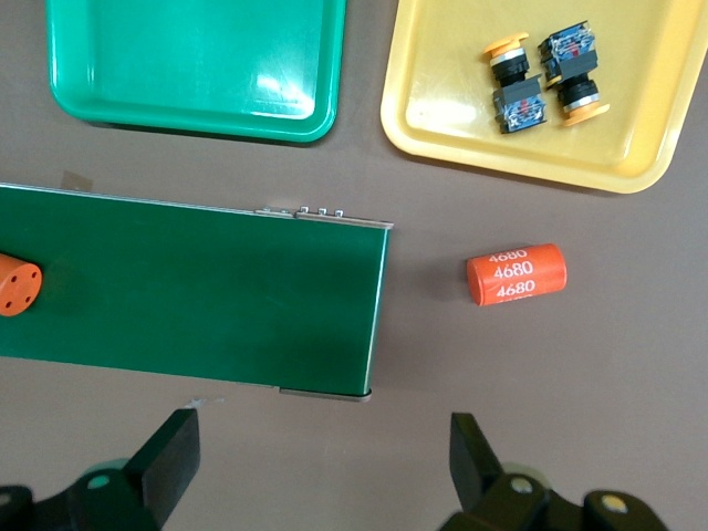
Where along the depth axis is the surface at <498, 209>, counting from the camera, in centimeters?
41.8 centimeters.
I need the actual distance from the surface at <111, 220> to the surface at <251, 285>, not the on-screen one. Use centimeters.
12.7 centimeters.
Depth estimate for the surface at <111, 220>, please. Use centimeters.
35.1 centimeters.
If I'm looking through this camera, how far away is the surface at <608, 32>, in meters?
0.385 meters.
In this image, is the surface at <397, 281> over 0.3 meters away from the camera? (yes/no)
Yes.
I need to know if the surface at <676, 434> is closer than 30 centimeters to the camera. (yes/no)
No.
